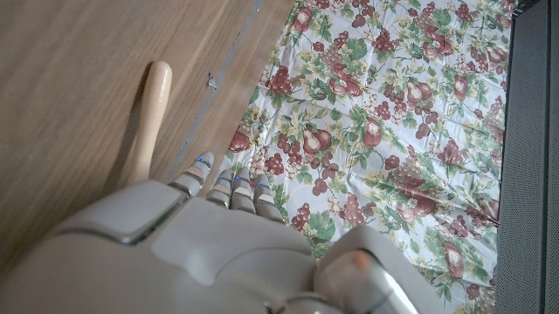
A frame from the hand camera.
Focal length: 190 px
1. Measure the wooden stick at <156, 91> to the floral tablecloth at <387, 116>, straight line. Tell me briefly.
About 68.5 cm apart.
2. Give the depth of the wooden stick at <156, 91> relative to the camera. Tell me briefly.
That's 14.9 cm.
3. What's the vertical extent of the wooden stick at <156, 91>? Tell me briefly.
It stands 2.4 cm high.
